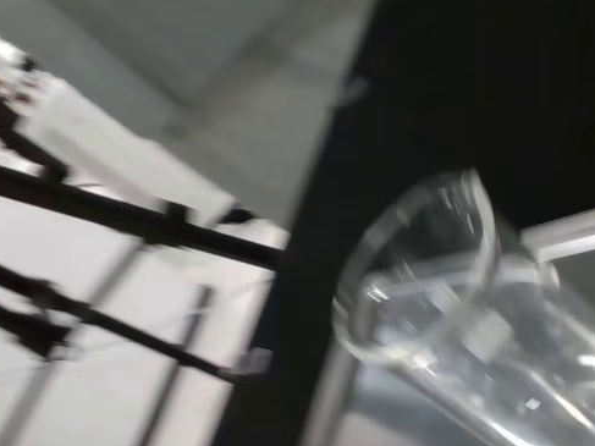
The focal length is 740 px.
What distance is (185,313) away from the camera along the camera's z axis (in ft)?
9.030

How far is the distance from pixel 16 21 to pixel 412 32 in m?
0.814

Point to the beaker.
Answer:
[484,329]

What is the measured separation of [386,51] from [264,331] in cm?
29.4

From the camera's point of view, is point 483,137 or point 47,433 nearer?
point 483,137

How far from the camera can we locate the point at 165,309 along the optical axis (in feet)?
8.919

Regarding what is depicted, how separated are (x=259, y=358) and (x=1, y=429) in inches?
81.89

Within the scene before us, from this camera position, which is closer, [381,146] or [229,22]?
[381,146]

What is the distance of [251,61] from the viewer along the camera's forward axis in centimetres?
128.3

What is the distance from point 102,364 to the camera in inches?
98.52

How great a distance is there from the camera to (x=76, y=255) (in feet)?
8.482

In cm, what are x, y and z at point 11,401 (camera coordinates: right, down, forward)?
(-89.2, 56.0, 237.0)

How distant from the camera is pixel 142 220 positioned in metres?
0.658

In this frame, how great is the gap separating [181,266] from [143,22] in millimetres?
1582

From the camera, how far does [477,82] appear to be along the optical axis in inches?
21.25

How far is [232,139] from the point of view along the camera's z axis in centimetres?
145.1

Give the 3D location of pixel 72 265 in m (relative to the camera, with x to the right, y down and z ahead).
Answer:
(-0.766, 0.147, 2.584)

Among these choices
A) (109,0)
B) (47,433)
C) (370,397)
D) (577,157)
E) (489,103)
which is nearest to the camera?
(370,397)
